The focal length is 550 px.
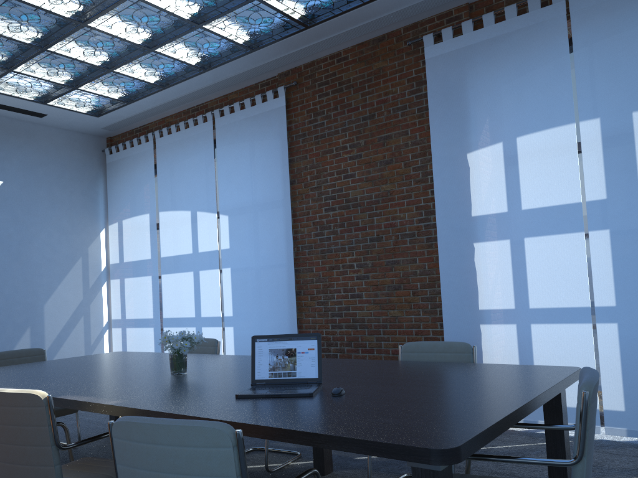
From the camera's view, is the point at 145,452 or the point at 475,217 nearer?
the point at 145,452

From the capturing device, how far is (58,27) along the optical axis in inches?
211

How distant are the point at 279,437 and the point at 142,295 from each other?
260 inches

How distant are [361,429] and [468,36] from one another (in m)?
4.40

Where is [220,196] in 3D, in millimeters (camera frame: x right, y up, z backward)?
(-1281, 845, -7205)

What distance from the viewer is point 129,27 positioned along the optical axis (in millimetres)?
5438

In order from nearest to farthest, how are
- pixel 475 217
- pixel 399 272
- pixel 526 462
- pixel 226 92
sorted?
pixel 526 462
pixel 475 217
pixel 399 272
pixel 226 92

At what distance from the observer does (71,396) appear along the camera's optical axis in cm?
306

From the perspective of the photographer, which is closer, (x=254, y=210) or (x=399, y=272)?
(x=399, y=272)

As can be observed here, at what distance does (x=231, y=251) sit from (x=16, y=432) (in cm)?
453

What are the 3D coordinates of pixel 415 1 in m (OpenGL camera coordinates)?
(0.91, 2.45, -5.21)

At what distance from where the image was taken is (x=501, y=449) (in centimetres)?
434

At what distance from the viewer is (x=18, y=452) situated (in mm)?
2663

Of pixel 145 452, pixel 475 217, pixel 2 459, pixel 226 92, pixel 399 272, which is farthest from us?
pixel 226 92

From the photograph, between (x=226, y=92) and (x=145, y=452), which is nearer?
(x=145, y=452)

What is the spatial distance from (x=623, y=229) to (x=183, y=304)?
17.9 feet

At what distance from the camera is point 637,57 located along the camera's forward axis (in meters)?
4.35

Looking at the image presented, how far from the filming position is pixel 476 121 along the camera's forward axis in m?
5.14

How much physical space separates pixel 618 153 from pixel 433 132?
5.42 ft

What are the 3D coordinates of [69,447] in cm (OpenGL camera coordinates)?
(-120, -90, -265)

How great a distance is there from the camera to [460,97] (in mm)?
5241

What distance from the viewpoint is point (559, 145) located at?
15.4 ft

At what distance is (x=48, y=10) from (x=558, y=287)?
516 centimetres
